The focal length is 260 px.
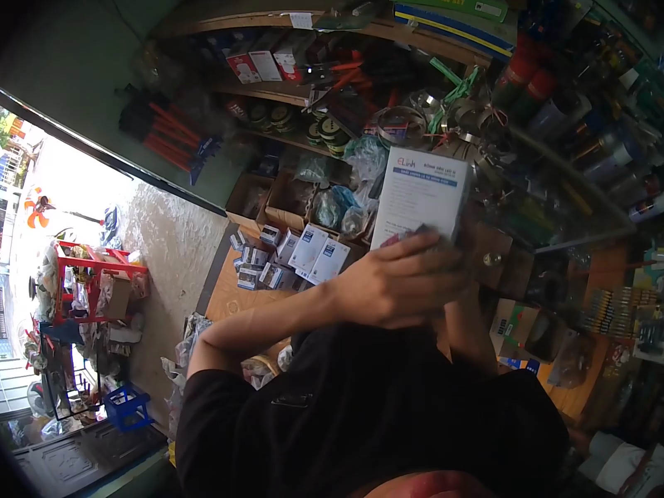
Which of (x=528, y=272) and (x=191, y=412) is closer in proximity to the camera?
(x=191, y=412)

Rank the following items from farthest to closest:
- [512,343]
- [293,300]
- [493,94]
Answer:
[512,343], [493,94], [293,300]

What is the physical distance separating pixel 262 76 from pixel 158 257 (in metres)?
1.793

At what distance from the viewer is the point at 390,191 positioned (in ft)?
1.032

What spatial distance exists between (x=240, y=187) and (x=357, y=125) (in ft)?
3.733

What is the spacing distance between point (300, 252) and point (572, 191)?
3.590 ft

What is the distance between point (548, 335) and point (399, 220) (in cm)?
106.7

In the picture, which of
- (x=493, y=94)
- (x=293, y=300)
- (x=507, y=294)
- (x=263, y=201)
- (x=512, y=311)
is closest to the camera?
(x=293, y=300)

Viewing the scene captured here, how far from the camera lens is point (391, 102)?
2.020 ft

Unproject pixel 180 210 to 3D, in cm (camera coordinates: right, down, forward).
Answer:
(-125.6, -32.0, 183.1)

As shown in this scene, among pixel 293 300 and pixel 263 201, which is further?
pixel 263 201

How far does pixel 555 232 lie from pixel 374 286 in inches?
51.09

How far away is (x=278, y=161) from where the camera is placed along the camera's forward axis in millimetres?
1359

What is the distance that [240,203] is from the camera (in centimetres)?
159.0

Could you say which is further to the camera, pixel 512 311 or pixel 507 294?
pixel 507 294

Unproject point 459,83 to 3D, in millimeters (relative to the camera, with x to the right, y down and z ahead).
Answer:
(220, -298, 343)

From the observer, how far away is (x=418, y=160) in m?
0.286

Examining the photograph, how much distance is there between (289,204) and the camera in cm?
157.4

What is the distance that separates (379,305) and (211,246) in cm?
174.1

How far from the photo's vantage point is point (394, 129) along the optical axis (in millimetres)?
618

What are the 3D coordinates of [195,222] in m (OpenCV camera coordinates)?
(-1.066, -0.211, 1.793)

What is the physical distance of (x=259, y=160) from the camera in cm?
141.1

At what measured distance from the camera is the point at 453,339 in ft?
1.197
